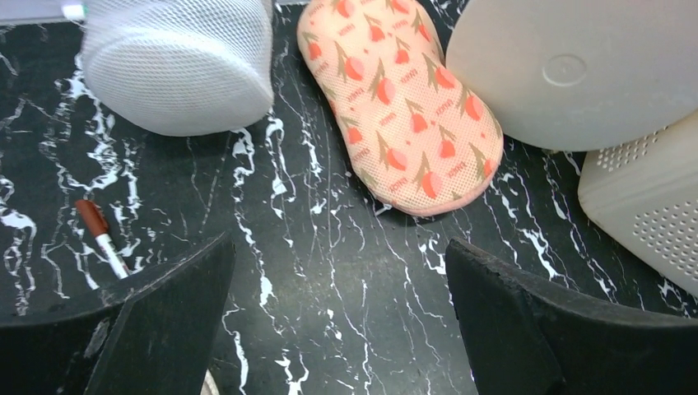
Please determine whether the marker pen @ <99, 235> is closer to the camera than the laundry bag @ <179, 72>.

no

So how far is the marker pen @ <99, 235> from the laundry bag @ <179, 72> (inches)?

6.9 in

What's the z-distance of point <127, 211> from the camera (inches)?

13.7 in

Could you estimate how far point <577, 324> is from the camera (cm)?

6.4 cm

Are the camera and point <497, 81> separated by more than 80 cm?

no

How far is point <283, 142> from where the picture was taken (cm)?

40.5 cm

